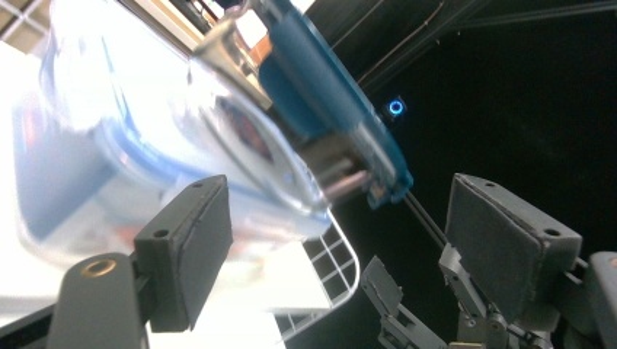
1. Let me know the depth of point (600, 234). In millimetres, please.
993 millimetres, roughly.
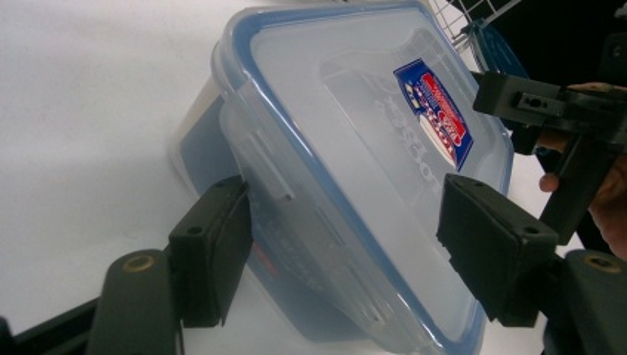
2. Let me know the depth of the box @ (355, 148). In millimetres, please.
95 millimetres, roughly.
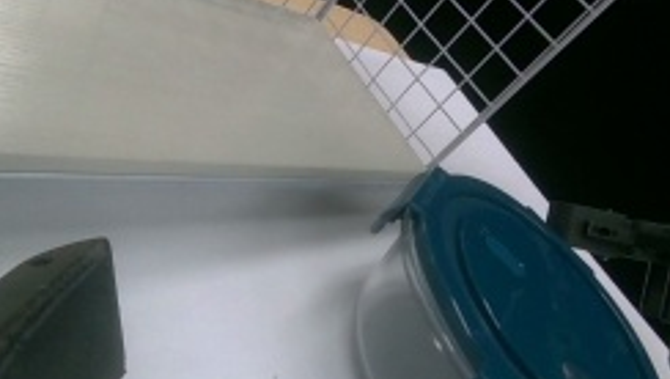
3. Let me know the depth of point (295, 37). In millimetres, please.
408 millimetres, roughly.
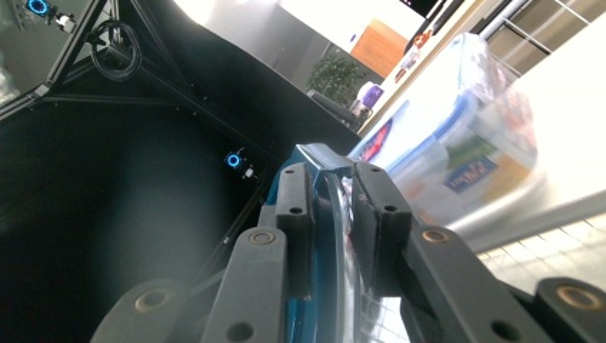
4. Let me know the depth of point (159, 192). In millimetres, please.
1405 millimetres, roughly.
